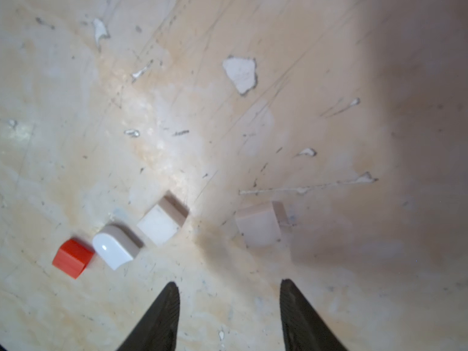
Q1. Is the red cap at 72,257 to the left of the tool center point of the end effector? Answer yes or no.
A1. Yes

Q2. In which horizontal direction in the image must the square white cap at 160,229 be moved to line up with the gripper?
A2. right

Q3. Work out the camera-relative left/right, up/down and forward/back move that takes the red cap at 72,257 to the spot where the rounded white cap at 114,249 is. Answer in meters.
A3. 0.027 right / 0.006 up / 0.006 back

